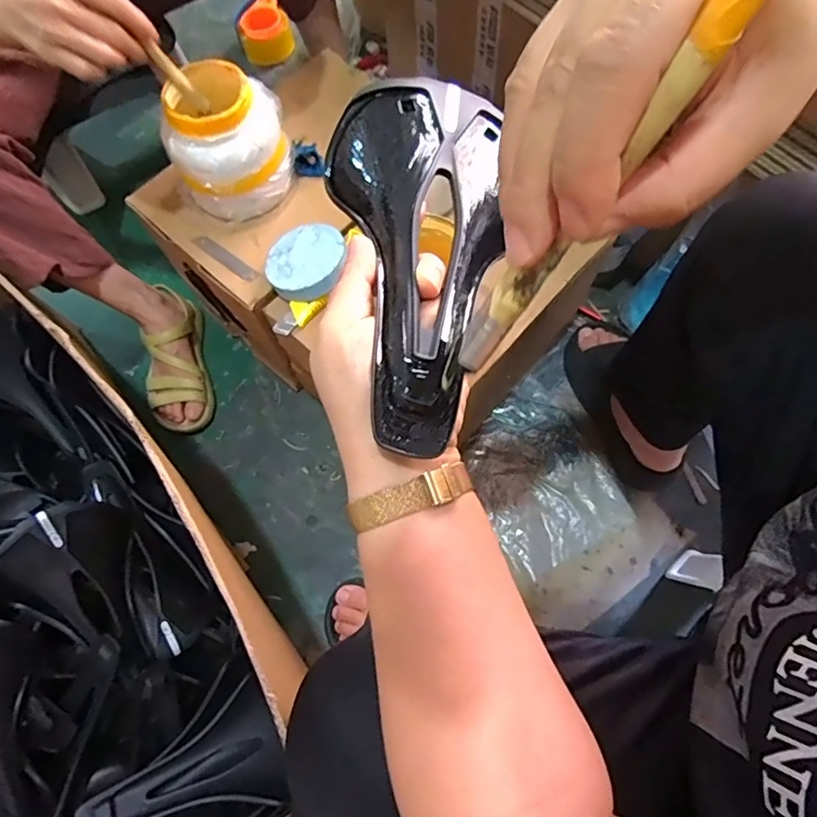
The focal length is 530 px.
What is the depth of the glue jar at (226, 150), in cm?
62.4
